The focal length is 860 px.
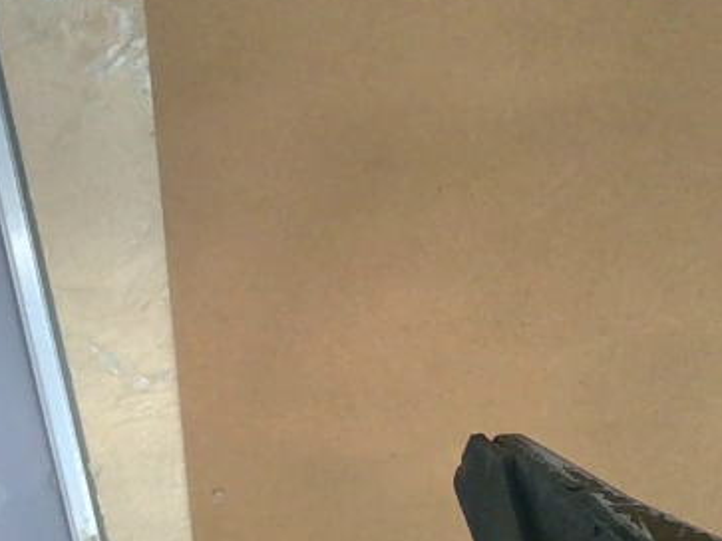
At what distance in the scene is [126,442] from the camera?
0.31 m

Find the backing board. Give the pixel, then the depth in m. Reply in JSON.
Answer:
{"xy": [611, 185], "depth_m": 0.272}

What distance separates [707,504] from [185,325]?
18.3 cm

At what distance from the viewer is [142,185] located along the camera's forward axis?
29.4 centimetres

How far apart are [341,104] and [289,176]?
29mm

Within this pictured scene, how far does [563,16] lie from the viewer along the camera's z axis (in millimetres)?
266

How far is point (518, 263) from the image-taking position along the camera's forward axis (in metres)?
0.28

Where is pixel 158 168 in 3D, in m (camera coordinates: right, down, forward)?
(-0.071, -0.035, 0.292)

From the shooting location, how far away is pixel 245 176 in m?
0.29

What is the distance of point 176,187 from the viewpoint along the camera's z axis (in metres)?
0.29

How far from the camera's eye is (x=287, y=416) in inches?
11.78

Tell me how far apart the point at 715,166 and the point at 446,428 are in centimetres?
11.6

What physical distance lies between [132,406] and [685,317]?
0.625 ft

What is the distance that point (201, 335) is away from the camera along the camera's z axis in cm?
29.9

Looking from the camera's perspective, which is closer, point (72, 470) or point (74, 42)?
point (74, 42)

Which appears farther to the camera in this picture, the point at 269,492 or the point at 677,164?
the point at 269,492

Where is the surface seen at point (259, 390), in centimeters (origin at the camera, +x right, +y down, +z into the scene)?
(-3.7, 4.3, 29.9)
